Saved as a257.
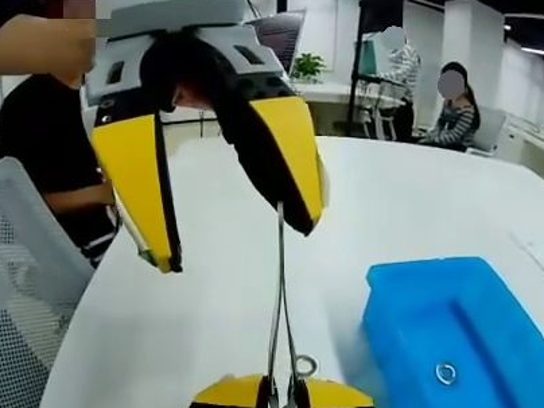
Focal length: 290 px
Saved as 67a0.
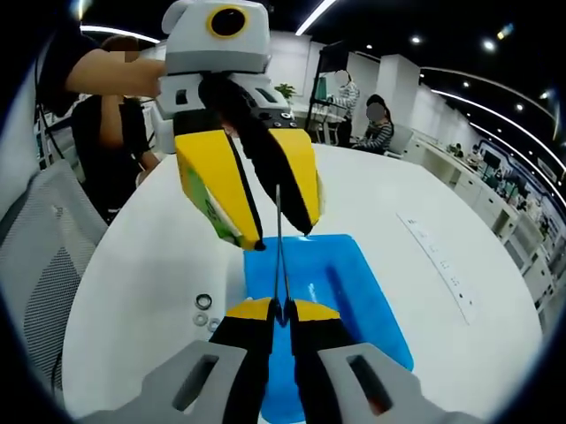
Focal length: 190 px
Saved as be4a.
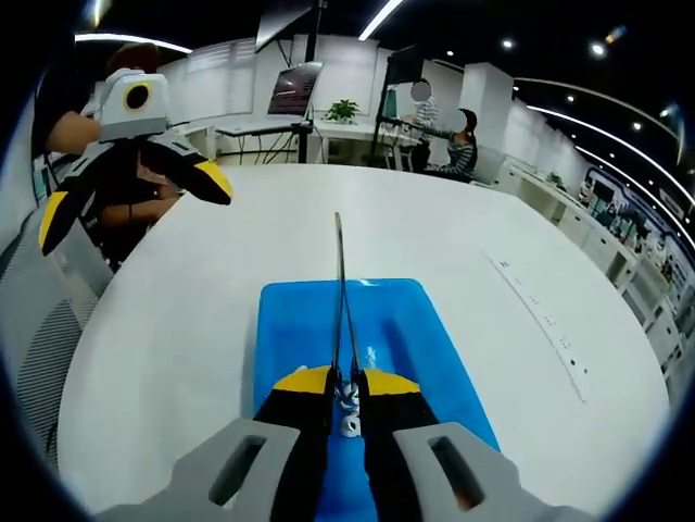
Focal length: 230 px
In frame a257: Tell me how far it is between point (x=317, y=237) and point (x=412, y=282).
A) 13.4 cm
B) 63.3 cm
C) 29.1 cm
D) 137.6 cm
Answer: A) 13.4 cm
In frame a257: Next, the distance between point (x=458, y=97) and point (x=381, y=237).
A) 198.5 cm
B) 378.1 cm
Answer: A) 198.5 cm
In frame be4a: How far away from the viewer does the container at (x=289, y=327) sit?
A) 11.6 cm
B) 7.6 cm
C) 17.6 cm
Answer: C) 17.6 cm
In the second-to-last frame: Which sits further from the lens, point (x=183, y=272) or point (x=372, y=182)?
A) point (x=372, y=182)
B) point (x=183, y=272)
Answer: A) point (x=372, y=182)
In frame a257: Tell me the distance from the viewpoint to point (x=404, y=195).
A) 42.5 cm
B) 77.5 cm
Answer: A) 42.5 cm
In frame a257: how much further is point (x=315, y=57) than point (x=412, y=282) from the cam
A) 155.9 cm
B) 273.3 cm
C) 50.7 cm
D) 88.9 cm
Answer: B) 273.3 cm
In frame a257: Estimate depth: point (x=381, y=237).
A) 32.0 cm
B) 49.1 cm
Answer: A) 32.0 cm
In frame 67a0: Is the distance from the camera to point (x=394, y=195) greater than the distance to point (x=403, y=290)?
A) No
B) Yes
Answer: B) Yes
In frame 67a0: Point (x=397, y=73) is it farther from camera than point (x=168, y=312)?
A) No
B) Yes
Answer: B) Yes
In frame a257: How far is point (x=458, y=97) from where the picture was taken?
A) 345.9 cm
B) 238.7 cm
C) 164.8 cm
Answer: C) 164.8 cm
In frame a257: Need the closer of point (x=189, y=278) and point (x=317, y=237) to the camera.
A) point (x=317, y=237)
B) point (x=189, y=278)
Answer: B) point (x=189, y=278)
